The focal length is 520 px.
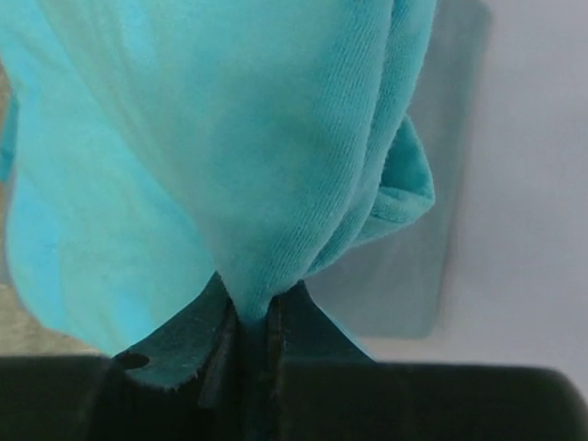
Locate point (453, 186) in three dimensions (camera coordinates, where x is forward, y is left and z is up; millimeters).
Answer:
(346, -105, 23)

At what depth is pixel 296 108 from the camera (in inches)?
4.30

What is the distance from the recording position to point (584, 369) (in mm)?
280

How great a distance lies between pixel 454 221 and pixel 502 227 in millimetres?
36

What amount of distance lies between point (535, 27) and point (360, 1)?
0.244m

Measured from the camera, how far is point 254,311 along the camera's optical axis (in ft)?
0.340

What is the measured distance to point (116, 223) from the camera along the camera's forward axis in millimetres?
190

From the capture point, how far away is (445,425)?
3.2 cm

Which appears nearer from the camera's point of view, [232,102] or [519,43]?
[232,102]

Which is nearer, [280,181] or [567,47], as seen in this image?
[280,181]

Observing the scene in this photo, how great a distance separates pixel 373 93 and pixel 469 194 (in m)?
0.256

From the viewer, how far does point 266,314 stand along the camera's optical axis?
0.101 metres

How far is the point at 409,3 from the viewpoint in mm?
112

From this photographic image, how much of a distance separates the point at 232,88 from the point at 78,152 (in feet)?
0.343

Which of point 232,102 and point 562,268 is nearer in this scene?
point 232,102

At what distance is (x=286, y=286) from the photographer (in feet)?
0.361

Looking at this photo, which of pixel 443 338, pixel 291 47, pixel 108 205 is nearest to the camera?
pixel 291 47

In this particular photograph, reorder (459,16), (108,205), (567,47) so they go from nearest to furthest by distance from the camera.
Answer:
1. (108,205)
2. (567,47)
3. (459,16)

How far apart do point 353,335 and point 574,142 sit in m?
0.168

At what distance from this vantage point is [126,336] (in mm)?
191

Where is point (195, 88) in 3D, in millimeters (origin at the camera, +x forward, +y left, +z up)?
(123, 23, 32)

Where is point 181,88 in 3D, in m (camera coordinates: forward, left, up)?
(0.125, 0.028, 0.032)

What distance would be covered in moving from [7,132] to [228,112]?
23.2cm
